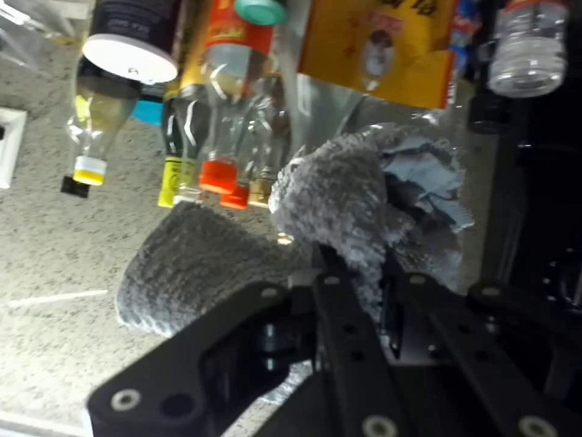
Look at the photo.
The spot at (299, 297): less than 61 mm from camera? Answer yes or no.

No

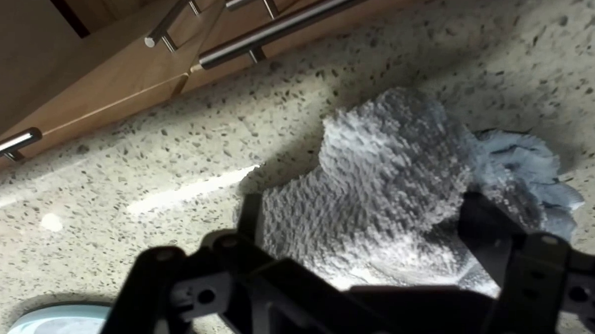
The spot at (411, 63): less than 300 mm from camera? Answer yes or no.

Yes

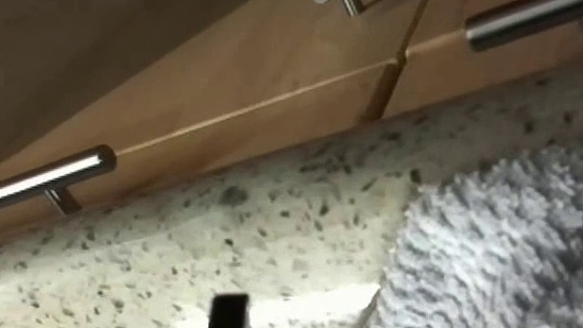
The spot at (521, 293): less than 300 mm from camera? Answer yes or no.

Yes

